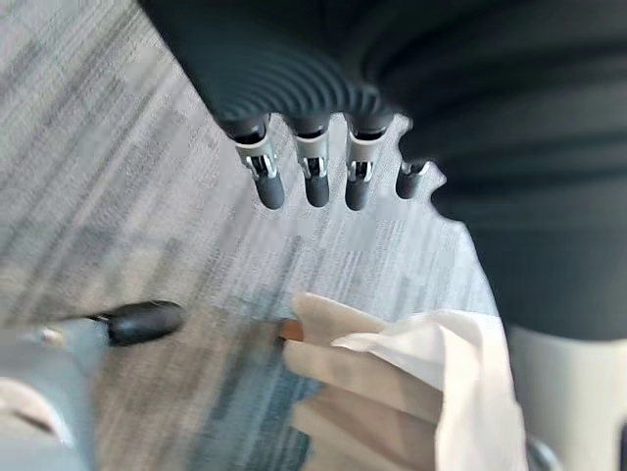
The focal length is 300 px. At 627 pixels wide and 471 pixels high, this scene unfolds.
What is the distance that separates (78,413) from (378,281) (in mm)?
656

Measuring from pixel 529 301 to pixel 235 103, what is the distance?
91mm

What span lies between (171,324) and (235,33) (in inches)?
21.81

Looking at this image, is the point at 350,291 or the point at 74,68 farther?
the point at 350,291

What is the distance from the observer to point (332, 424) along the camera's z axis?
316 millimetres

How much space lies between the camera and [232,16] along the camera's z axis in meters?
0.062

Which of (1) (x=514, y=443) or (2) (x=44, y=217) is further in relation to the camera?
(2) (x=44, y=217)

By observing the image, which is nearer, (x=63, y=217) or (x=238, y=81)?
(x=238, y=81)

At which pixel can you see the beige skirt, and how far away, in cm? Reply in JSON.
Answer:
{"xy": [362, 373], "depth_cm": 31.3}

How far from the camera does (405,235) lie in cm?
84.9

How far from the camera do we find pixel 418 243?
88.0 centimetres

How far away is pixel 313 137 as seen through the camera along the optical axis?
0.139 meters

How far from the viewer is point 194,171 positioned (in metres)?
0.560

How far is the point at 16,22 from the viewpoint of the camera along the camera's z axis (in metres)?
0.438

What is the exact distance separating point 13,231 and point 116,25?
1.240 ft

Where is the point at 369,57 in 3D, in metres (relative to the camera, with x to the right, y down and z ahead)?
(0.010, -0.038, 0.060)

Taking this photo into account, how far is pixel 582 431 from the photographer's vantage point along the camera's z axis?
2.54 inches

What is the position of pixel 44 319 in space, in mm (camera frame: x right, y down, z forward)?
(-427, 116, 453)
